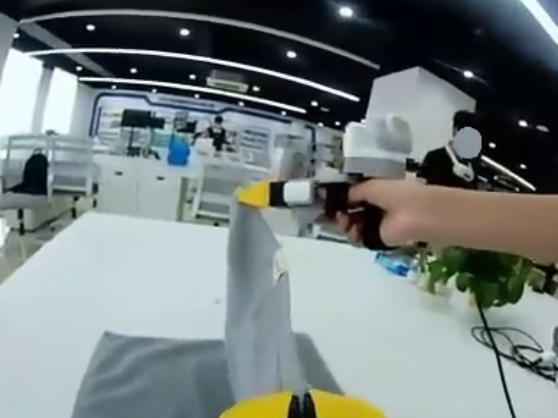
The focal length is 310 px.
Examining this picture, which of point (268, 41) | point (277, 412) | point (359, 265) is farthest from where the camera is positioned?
point (268, 41)

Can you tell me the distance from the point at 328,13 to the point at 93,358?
12.579ft

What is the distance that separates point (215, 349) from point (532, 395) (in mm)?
657

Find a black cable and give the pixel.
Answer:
(501, 368)

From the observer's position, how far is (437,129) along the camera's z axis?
3.28m

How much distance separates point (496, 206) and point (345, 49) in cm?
425.3

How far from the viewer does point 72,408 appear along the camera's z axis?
0.805 ft

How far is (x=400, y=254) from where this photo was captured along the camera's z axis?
1065 millimetres

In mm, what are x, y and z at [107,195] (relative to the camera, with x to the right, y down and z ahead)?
(-1590, -178, 2519)

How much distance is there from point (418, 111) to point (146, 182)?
3.03 metres

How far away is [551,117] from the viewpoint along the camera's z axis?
113.79 inches

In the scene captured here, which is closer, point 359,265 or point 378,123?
point 378,123

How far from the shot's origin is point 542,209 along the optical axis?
183mm

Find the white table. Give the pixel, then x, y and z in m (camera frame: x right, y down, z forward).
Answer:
[126, 263], at (-0.383, 0.120, 0.685)

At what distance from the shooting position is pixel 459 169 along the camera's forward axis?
62.99 inches

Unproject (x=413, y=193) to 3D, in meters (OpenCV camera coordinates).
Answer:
(0.120, -0.016, 0.259)

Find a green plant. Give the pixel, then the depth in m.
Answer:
(486, 271), 0.693 m

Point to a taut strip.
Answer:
(257, 306)

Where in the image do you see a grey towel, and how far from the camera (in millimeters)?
(160, 407), 298 millimeters

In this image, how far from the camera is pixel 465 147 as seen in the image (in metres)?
1.61

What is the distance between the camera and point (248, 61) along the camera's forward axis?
16.219 feet

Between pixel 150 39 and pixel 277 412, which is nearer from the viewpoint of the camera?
pixel 277 412
